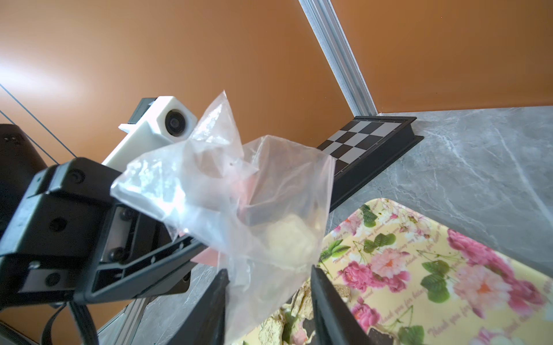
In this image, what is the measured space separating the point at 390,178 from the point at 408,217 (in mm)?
89

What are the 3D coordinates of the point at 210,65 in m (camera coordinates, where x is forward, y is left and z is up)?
(0.445, 0.136, 0.221)

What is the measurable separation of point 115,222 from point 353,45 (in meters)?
0.543

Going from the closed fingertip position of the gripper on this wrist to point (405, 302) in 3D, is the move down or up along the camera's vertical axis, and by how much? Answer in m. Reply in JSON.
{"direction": "down", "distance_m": 0.057}

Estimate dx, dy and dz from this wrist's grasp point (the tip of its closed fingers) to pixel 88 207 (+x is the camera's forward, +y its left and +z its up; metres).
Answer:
(0.014, 0.103, 0.030)

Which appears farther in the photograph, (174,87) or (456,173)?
(174,87)

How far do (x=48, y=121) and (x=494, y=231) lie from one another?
2.326 ft

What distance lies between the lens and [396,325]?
15.9 cm

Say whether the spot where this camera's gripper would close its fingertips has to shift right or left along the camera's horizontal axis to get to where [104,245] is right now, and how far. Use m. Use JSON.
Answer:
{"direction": "left", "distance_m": 0.088}

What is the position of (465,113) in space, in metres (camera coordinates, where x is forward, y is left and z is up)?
(0.303, -0.306, 0.080)

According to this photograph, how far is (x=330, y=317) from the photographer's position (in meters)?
0.066

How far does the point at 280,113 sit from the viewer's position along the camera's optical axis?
1.652ft

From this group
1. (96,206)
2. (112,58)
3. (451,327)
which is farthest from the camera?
(112,58)

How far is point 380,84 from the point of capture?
0.462 meters

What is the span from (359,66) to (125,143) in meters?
0.524

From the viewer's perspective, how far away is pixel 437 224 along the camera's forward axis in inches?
7.33

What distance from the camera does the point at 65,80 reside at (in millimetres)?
391

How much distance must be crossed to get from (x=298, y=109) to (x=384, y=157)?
26.1 cm

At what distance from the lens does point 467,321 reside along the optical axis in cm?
13.8

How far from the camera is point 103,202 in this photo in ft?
0.368

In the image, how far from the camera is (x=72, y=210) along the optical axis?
4.04 inches

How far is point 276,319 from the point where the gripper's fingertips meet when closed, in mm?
160

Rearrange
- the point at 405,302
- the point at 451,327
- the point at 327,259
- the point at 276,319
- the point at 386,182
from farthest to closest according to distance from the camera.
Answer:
the point at 386,182, the point at 327,259, the point at 276,319, the point at 405,302, the point at 451,327

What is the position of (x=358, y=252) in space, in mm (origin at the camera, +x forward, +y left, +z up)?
(228, -104, -92)

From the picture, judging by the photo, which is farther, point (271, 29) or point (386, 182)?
point (271, 29)

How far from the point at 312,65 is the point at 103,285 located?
1.770 ft

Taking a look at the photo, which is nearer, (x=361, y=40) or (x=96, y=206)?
(x=96, y=206)
